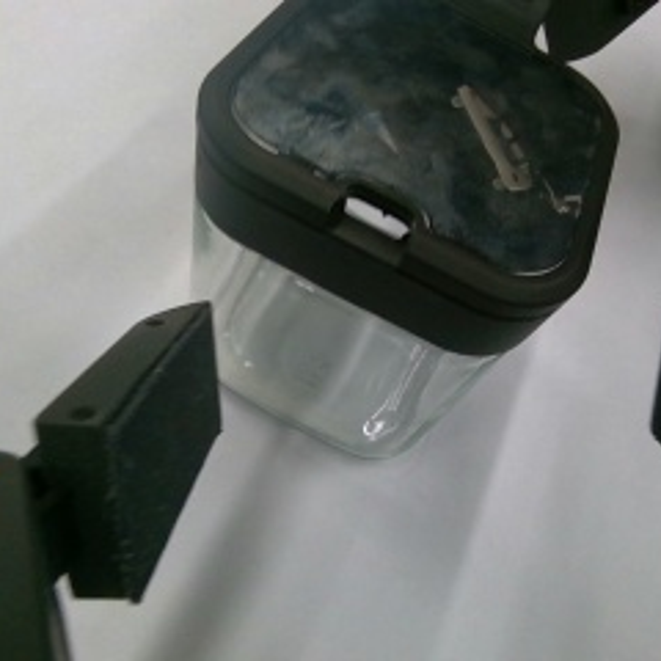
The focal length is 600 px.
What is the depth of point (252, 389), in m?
0.147
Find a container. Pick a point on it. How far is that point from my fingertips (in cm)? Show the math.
Where the fingertips would meet: at (430, 341), depth: about 11.2 cm
Container: at (408, 144), depth: about 10.7 cm
Ahead = object depth - fingertip depth = 10.7 - 11.2 = -0.5 cm
Right of the fingertips: about -0.4 cm
Down from the fingertips: about -3.5 cm
Straight-line distance = sqrt(ahead^2 + right^2 + down^2) = sqrt((-0.5)^2 + (-0.4)^2 + (-3.5)^2) = 3.6 cm
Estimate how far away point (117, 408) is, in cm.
7.0
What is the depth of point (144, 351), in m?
0.083
